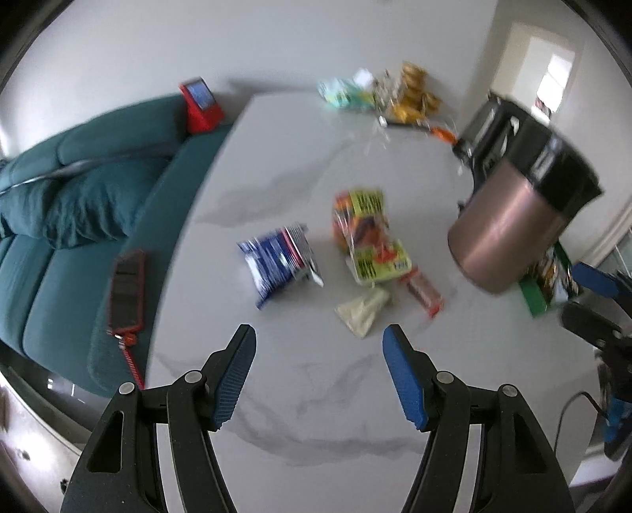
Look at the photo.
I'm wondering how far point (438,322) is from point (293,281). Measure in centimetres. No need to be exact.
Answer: 17 centimetres
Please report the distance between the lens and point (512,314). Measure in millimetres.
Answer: 270 millimetres
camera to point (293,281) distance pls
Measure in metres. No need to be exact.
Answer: 0.23 metres
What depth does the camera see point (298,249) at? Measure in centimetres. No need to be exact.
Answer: 22 centimetres
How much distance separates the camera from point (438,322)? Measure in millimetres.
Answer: 247 millimetres
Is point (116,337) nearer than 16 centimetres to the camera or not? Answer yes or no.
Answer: no
